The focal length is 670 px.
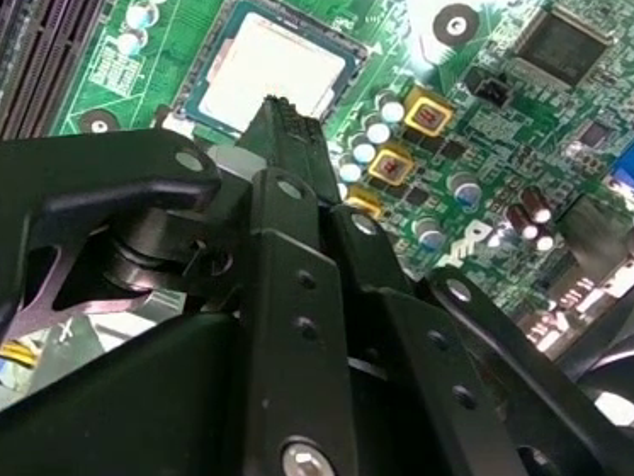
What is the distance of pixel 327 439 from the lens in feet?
0.23

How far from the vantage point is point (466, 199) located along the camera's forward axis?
0.698 ft

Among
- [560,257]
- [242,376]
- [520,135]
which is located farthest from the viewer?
[560,257]

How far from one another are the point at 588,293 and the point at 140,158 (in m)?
0.18

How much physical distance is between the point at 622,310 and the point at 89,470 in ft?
0.49

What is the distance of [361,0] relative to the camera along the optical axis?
0.592 feet

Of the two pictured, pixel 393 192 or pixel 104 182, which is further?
pixel 393 192

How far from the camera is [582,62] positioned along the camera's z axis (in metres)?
0.19

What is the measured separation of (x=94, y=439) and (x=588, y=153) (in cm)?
18.6

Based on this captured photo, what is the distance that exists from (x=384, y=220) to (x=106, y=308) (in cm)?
12.8

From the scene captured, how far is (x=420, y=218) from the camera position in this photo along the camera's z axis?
0.22 m

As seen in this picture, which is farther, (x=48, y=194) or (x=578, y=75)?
(x=578, y=75)

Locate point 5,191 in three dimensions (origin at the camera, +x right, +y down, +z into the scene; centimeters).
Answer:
(-3.9, -0.6, 8.1)

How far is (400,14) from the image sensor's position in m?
0.18

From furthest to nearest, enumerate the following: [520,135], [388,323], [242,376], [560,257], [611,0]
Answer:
[560,257]
[520,135]
[611,0]
[388,323]
[242,376]

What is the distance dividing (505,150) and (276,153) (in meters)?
0.10

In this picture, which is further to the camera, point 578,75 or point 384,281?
point 578,75

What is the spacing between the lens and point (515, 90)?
0.651 ft

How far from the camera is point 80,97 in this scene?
190 mm

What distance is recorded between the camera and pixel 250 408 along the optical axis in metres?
0.07

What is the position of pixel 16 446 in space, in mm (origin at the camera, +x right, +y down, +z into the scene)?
(-27, 19, 58)

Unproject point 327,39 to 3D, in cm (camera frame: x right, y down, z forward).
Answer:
(0.3, -5.4, 18.2)
